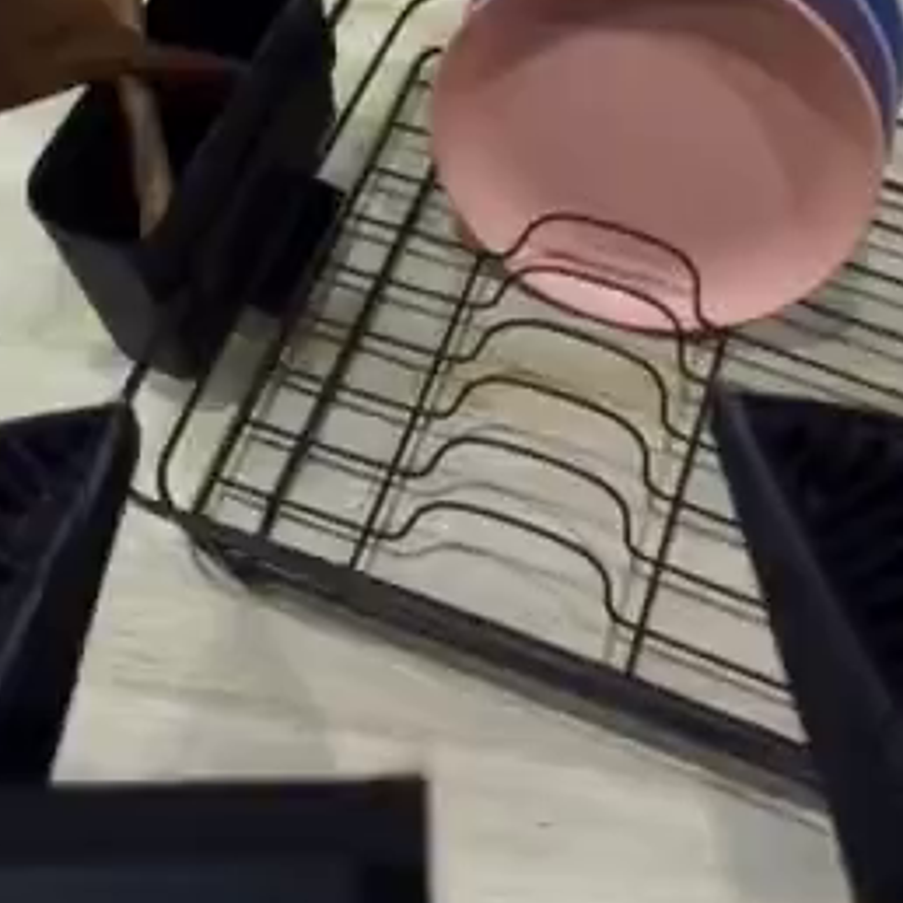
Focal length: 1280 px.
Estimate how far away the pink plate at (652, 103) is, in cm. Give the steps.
Actual size ≈ 17.4 cm
Edge pixels: (432, 136), (883, 136)
Size in pixels = 883 − 432 = 451 px
Depth = focal length × actual size ÷ size in pixels = 1280 × 17.4 ÷ 451 = 49.4 cm
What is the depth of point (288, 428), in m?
0.526
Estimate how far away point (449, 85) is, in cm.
51.0
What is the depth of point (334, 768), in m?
0.462
